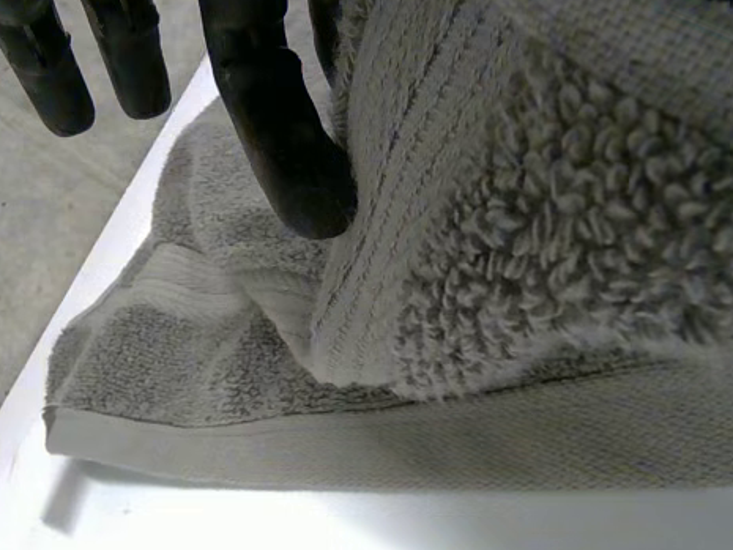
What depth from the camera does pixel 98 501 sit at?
0.249 m

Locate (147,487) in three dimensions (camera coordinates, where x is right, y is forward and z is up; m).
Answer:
(-0.083, 0.228, -0.081)

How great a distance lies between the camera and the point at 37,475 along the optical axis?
323 millimetres

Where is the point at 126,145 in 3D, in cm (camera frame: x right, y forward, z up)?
(-24.7, 62.5, 13.3)

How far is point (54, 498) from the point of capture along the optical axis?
0.289m

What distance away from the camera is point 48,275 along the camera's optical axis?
0.570 metres

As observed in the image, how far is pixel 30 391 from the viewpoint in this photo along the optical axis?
0.471 m

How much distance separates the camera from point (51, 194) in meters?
0.577

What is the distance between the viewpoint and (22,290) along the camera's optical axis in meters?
0.556

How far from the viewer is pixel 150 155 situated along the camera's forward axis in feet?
2.034

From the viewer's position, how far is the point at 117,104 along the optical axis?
2.035ft
